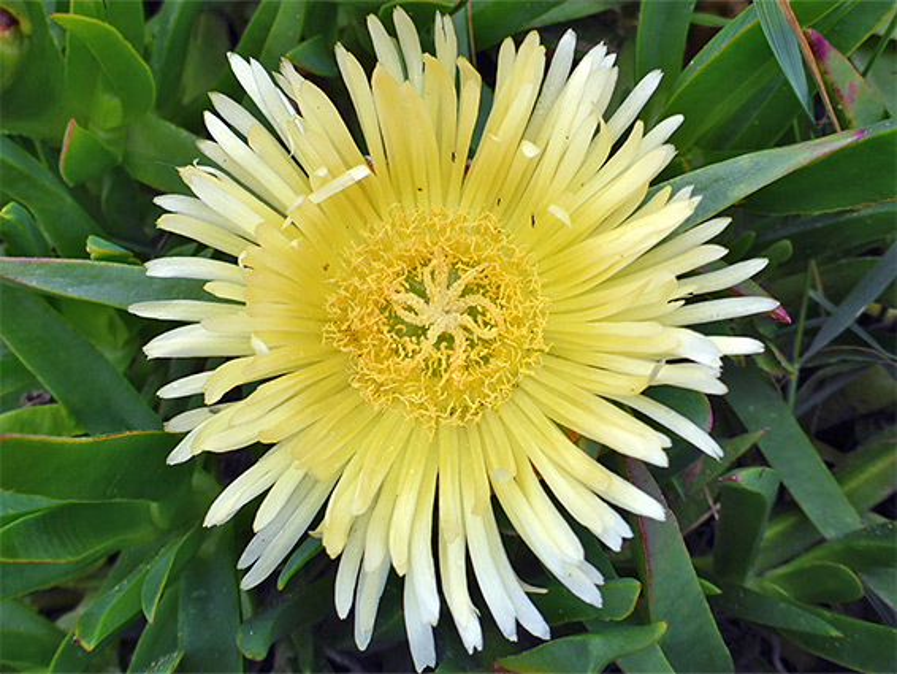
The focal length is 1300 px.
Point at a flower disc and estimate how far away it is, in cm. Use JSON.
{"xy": [438, 314], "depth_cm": 19.2}
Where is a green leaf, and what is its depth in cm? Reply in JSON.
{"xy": [751, 173], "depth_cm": 17.4}
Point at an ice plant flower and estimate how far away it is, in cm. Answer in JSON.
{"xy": [441, 319], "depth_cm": 19.2}
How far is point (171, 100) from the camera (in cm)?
22.0
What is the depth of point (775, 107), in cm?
19.9
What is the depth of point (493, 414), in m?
0.19
